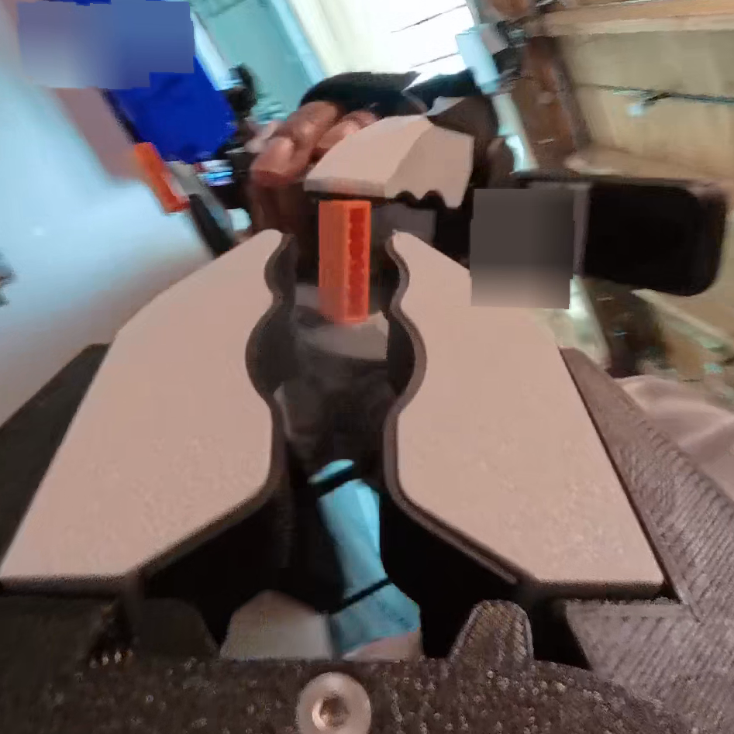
Need depth of the spot at (574, 556) from the camera. Use cm. Just the number.
7.0
Work out how far the spot at (673, 159) is from the camera's viewpoint. Use cm. Just the number.
455.0
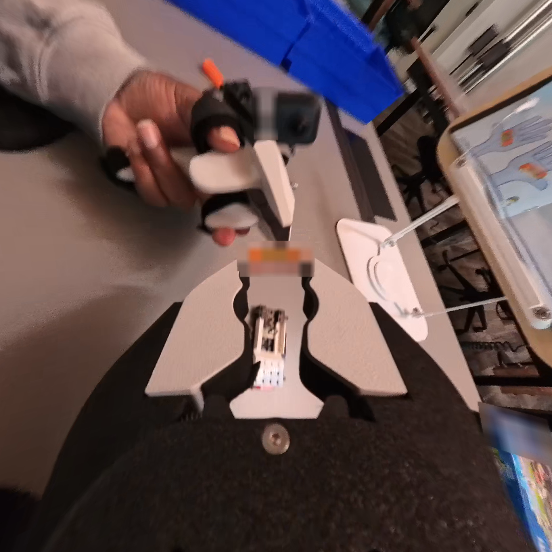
Need depth of the spot at (5, 458) from the camera. Use cm. Just the number.
13.8
Work out how far the spot at (243, 501) is from the camera's viewpoint. Use cm. Just the number.
4.1
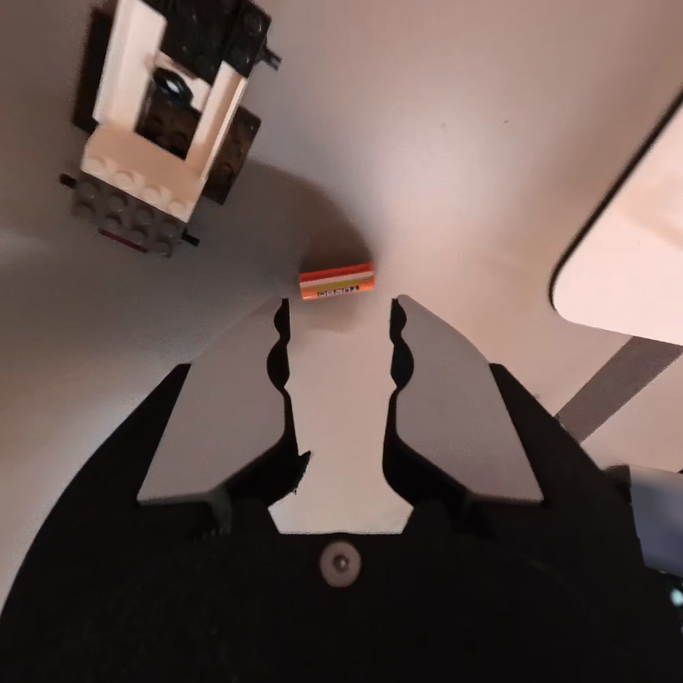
Need depth of the spot at (387, 256) from the camera. Use cm. Just the number.
15.0
Work out how far the spot at (624, 9) is from the camera's viewpoint. Use cm. Just the number.
10.2
